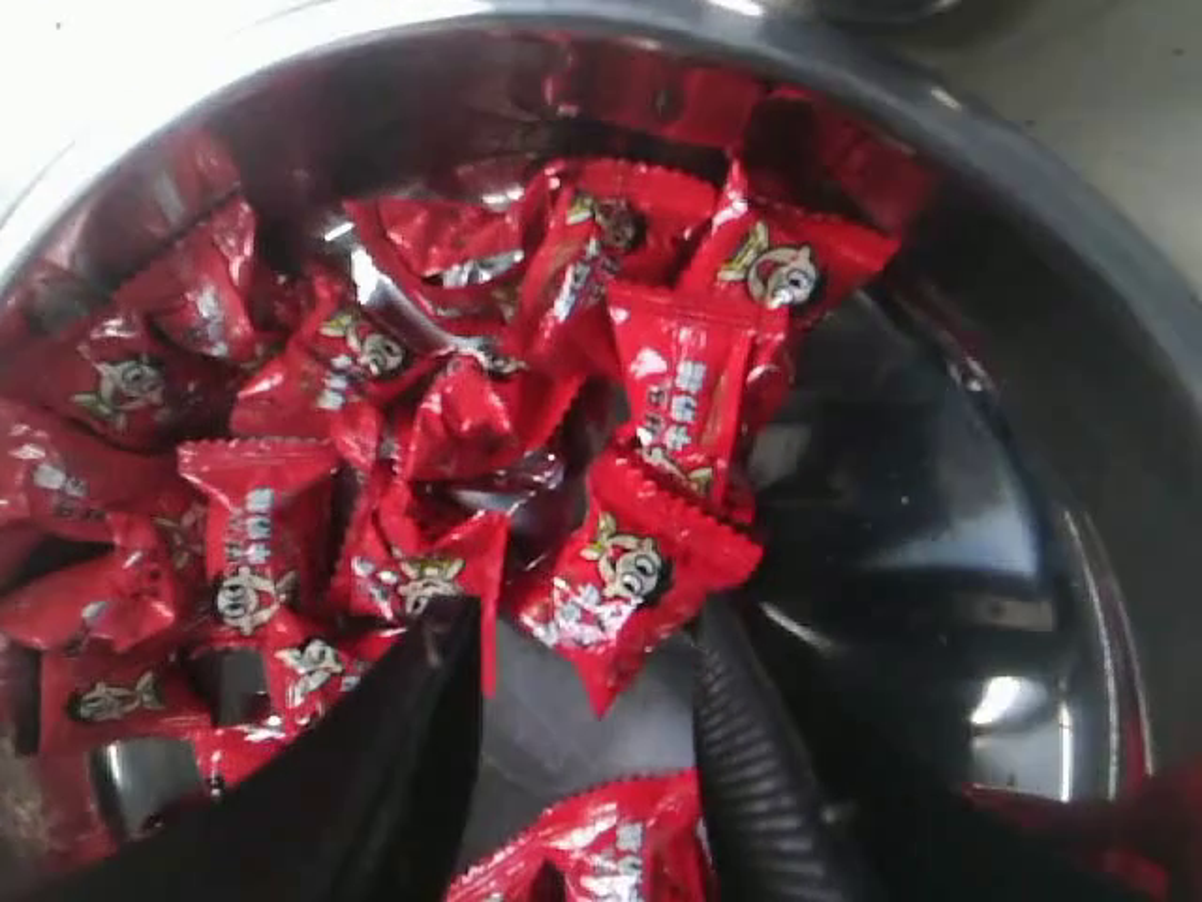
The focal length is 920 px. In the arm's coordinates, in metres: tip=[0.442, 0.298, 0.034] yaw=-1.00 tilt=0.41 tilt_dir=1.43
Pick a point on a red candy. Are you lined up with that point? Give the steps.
Red candy: at (635, 572)
Spot straight below the gripper: (634, 611)
Gap right in the picture: about 0.000 m
Gap up in the picture: about 0.006 m
Picture right, in the arm's axes = (cos(yaw), sin(yaw)) = (cos(-1.00), sin(-1.00)) = (0.540, -0.841)
Picture up, in the arm's axes = (-sin(yaw), cos(yaw)) = (0.841, 0.540)
Move = gap right * picture right + gap up * picture up = 0.000 * (0.540, -0.841) + 0.006 * (0.841, 0.540) = (0.005, 0.003) m
New position = tip + move = (0.442, 0.298) + (0.005, 0.003) = (0.447, 0.301) m
Distance to move = sqrt(0.005^2 + 0.003^2) = 0.006 m
Lined up (within 0.02 m)? 0.006 < 0.02, so yes
